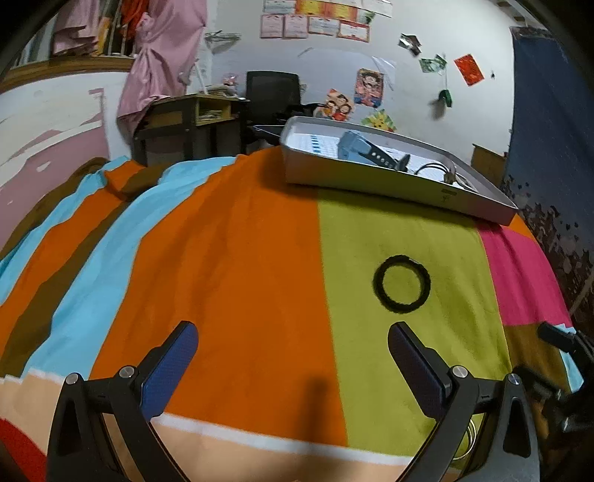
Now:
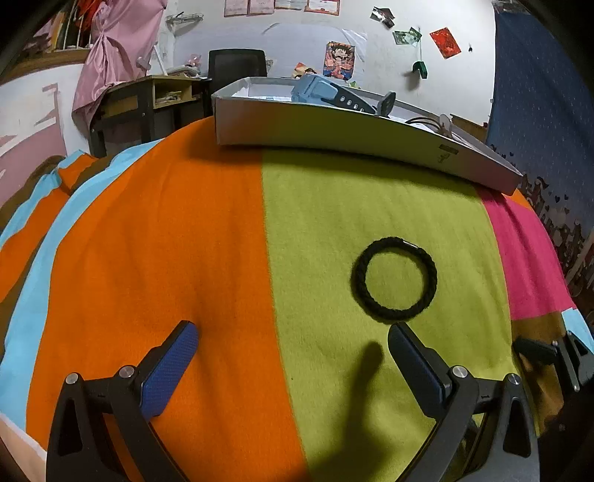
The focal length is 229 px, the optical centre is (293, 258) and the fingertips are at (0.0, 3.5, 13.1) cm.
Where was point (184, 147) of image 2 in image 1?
[257, 179]
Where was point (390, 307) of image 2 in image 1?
[398, 301]
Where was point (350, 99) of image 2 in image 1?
[379, 154]
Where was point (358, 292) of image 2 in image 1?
[377, 289]
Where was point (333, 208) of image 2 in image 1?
[365, 234]
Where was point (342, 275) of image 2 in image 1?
[368, 277]
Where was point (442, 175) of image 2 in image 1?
[446, 211]
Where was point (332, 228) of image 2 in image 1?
[363, 247]
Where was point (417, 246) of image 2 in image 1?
[418, 263]
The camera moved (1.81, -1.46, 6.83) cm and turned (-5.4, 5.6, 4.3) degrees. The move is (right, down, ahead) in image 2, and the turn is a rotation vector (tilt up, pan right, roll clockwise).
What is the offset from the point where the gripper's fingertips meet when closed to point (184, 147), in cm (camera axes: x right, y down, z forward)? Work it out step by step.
Same point in image 1: (257, 179)
Lens distortion: too large to triangulate
Estimated depth ≈ 15.5 cm
Right of the camera ≈ -8.8 cm
Down from the camera ≈ -9.0 cm
From the fingertips = (right, down, depth) - fingertips = (-8.8, -9.0, 15.5) - (0.0, 3.5, 13.1) = (-8.8, -12.5, 2.4) cm
Between the fingers? no
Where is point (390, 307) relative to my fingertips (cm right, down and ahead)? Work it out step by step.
Same point in image 1: (398, 301)
Lens distortion: small
Without the rotation = (398, 301) rotated by (5.4, -5.6, -4.3) degrees = (373, 271)
Disparity in y = 271 - 307 = -36 px
Pixels from centre = 271 - 258 = 13 px
Depth = (focal length × move down - pixels from centre × move ahead) / disparity = (229 × (-1.46) - 13 × 6.83) / (-36) = (-334.34 - 88.79) / (-36) = -423.13 / (-36) = 11.8 cm
Right of the camera ≈ 5.4 cm
Down from the camera ≈ 2.7 cm
From the fingertips = (right, down, depth) - fingertips = (5.4, 2.7, 11.8) - (0.0, 3.5, 13.1) = (5.4, -0.8, -1.3) cm
Between the fingers? no
